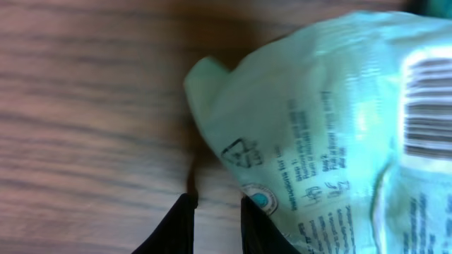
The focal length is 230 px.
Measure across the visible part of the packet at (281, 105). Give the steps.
Physical size: about 8.0 cm
Opposite edges: (188, 74), (396, 144)
Apparent size = sqrt((396 - 188)^2 + (144 - 74)^2) = 219 px
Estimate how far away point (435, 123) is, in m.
0.082
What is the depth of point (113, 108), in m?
0.085
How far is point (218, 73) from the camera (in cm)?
8.0
